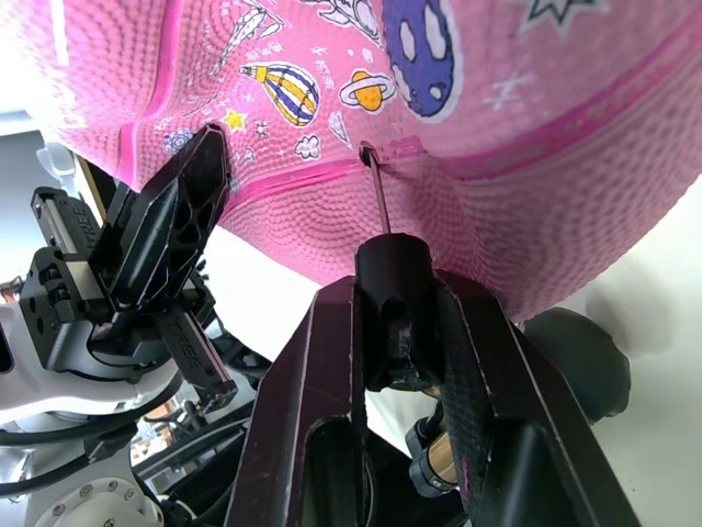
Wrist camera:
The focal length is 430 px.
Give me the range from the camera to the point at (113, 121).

121 millimetres or so.

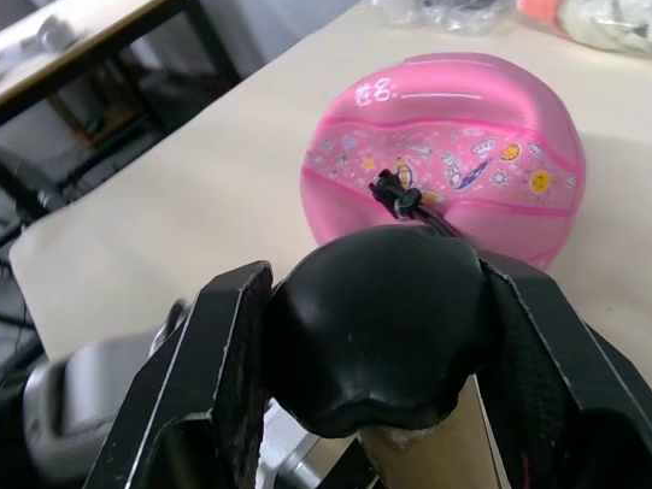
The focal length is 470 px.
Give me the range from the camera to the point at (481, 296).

79 millimetres or so.

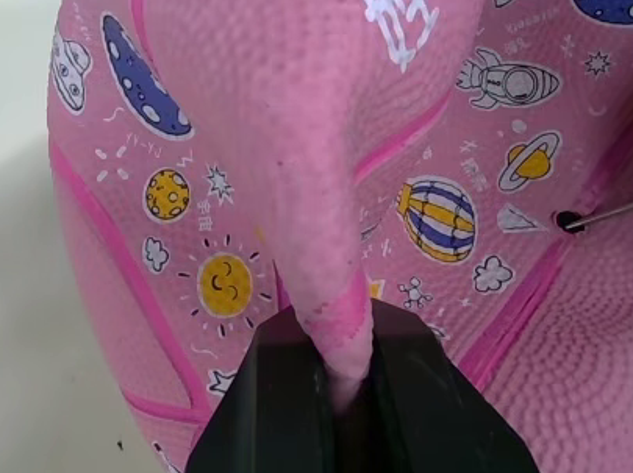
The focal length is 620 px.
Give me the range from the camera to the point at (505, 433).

65 millimetres or so.

